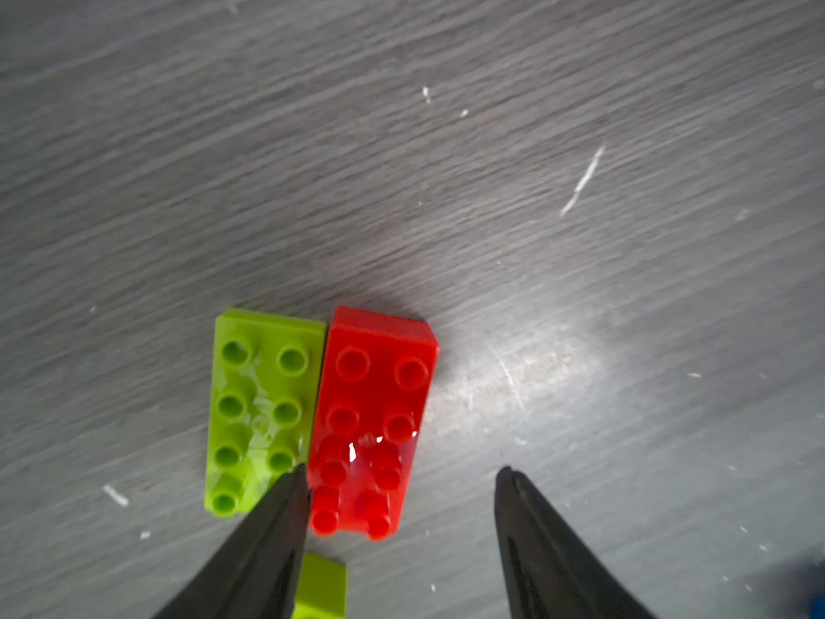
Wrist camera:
Operator: What advance is still needed to bring the fingertips level with the red lego brick at (374, 418)? Use a full sentence.
Robot: Along the tool axis, the red lego brick at (374, 418) sits beyond the tool tip by 1.0 cm.
Operator: What is the forward (approach-axis) distance from the jaw tips to the lime brick at (261, 407)? Use a full sentence.
Robot: The lime brick at (261, 407) lies ahead of the gripper tips, along the gripper axis, by 1.6 cm.
Operator: Would the tool's pointing direction hit within 2 cm of the lime brick at (261, 407)? True or false?
Robot: false
